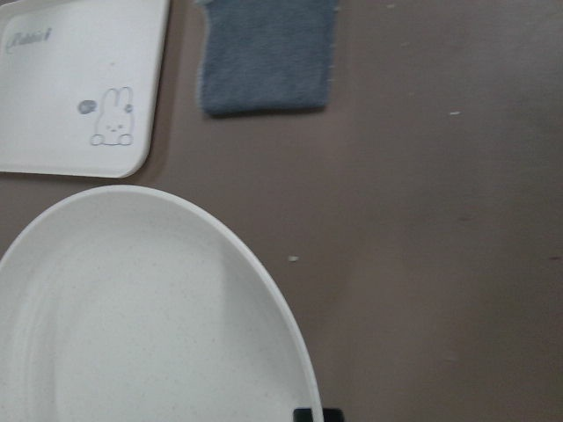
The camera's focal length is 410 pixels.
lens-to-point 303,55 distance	33.7 centimetres.
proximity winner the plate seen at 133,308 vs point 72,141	The plate seen at 133,308.
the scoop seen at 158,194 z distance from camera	Not in view.
